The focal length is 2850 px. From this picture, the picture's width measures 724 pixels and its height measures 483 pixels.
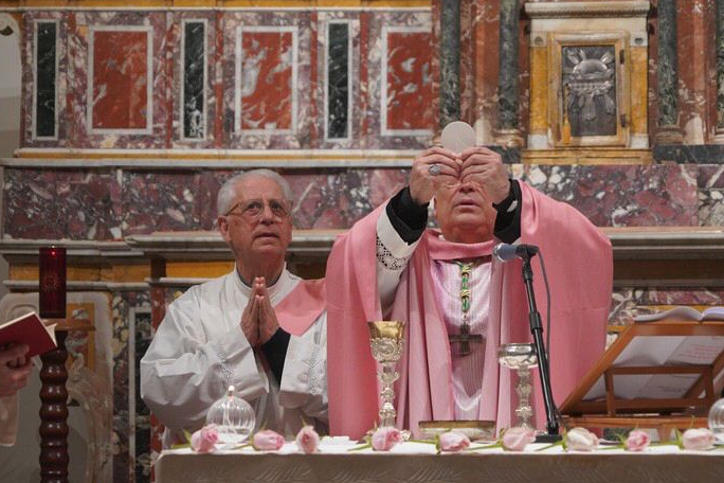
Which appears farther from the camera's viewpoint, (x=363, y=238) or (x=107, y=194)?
(x=107, y=194)

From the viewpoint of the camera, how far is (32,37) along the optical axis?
52.3 feet

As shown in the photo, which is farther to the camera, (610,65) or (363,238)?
(610,65)

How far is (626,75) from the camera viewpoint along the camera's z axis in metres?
15.6

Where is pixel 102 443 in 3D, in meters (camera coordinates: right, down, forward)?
(-1.32, 1.02, 14.45)

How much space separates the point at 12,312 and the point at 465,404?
19.9 feet

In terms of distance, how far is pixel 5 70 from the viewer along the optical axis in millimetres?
17502

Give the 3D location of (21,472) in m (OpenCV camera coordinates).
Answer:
(-1.95, 1.32, 16.35)

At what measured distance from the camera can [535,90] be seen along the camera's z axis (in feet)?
51.7

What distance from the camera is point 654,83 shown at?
1560 cm

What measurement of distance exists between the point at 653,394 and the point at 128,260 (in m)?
7.40

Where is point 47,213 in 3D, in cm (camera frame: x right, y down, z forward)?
(-170, -15, 1537)

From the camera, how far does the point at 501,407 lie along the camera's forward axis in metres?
8.60

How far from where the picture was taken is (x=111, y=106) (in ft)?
52.5

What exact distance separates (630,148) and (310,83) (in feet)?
6.32

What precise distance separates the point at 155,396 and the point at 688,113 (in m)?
6.13

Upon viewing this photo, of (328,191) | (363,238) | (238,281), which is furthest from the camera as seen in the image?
(328,191)

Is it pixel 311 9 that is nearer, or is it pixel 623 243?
pixel 623 243

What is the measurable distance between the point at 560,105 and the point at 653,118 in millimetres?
515

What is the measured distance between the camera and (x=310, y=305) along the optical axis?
34.7 ft

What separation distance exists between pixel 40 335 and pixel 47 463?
469 cm

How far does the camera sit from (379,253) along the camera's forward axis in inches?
339

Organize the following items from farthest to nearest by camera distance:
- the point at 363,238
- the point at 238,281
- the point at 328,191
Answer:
the point at 328,191
the point at 238,281
the point at 363,238
